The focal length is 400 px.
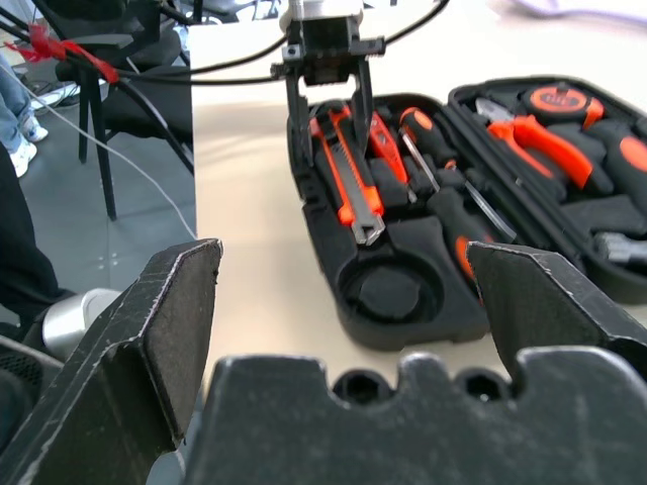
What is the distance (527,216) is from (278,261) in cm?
16.2

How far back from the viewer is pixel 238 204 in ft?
1.010

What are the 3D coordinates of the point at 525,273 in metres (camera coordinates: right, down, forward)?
(0.039, 0.007, 0.077)

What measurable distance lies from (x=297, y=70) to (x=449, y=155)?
0.130 metres

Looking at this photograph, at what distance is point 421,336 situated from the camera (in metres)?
0.197

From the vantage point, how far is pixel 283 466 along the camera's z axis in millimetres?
38

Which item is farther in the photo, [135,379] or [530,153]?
[530,153]

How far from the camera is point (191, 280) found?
0.258ft

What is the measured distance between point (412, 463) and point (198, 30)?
27.29 inches

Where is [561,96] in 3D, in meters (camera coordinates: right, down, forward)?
(0.213, -0.126, 0.356)

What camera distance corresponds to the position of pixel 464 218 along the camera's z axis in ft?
0.829

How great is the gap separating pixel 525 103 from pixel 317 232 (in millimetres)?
241

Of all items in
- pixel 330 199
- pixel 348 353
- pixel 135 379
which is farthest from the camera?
pixel 330 199

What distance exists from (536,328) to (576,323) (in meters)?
0.011

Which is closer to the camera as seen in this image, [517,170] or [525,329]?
[525,329]

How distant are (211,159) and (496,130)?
241mm

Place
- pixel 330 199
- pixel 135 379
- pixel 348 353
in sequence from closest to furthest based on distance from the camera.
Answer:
pixel 135 379 → pixel 348 353 → pixel 330 199

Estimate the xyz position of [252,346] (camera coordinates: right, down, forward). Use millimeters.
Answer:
(-39, 60, 220)

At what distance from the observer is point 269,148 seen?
36.4 centimetres

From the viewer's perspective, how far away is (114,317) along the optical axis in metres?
0.062

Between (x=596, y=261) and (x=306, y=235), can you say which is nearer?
(x=596, y=261)

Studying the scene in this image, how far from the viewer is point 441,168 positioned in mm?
305

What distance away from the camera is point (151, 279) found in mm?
70
